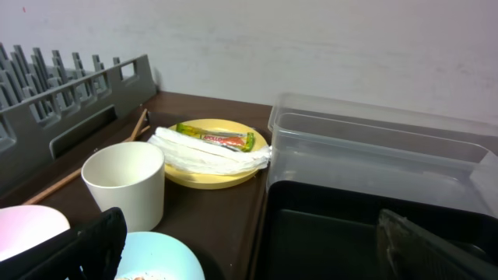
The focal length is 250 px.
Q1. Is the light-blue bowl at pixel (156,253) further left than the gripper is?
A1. Yep.

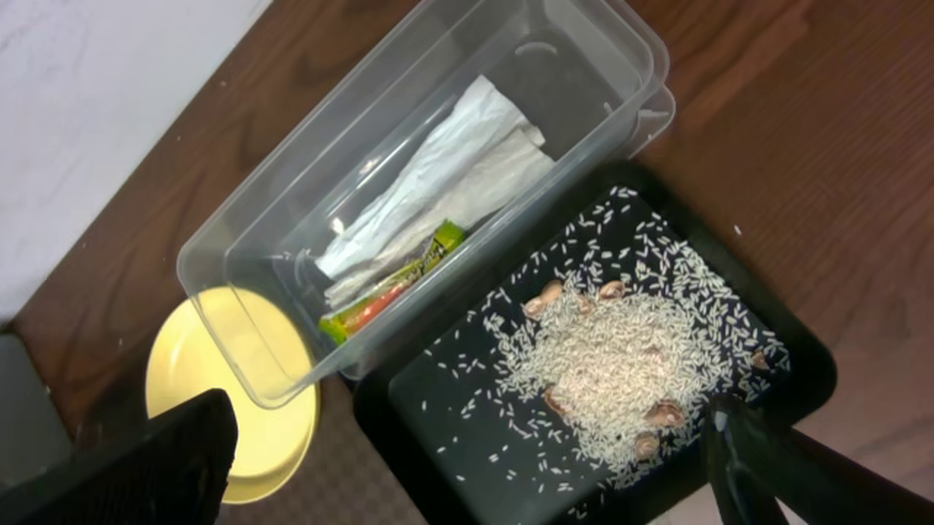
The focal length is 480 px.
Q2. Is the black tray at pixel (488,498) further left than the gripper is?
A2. Nope.

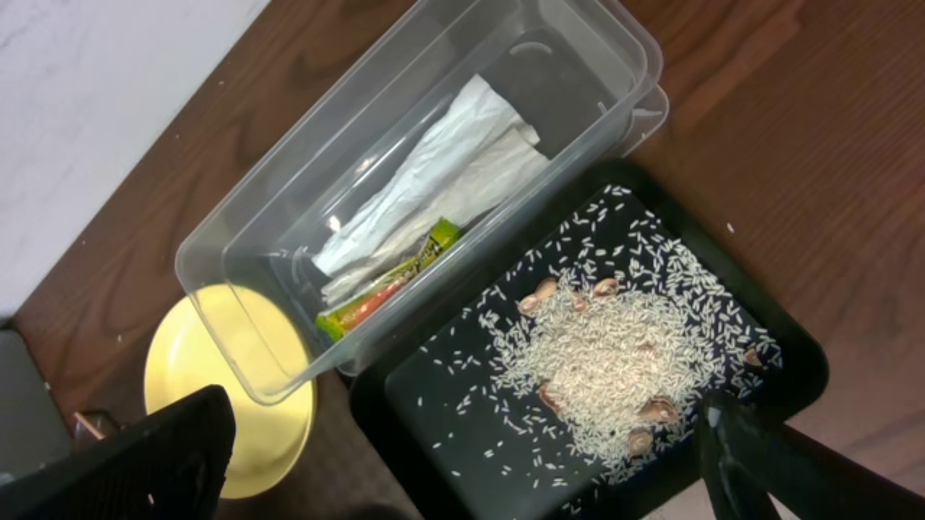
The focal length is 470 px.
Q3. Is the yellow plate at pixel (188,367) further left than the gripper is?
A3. Yep.

